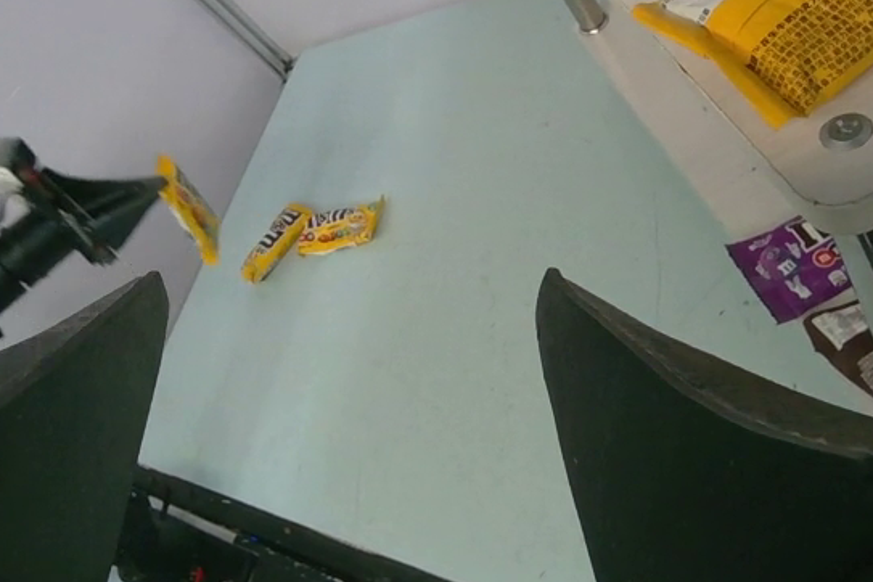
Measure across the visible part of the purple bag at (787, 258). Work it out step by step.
Actual span ≈ 5.6 cm
Endpoints: (771, 230), (815, 306)
Apparent span = √((815 - 771)² + (306 - 230)²) = 88 px
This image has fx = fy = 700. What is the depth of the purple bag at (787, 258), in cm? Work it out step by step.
Depth = focal length × actual span / apparent span = 700 × 5.6 / 88 = 44.5 cm
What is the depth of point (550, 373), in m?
0.140
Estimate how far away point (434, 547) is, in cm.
57.3
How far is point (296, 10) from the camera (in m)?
1.118
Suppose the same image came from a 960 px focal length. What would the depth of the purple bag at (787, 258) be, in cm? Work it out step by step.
Depth = focal length × actual span / apparent span = 960 × 5.6 / 88 = 61.1 cm
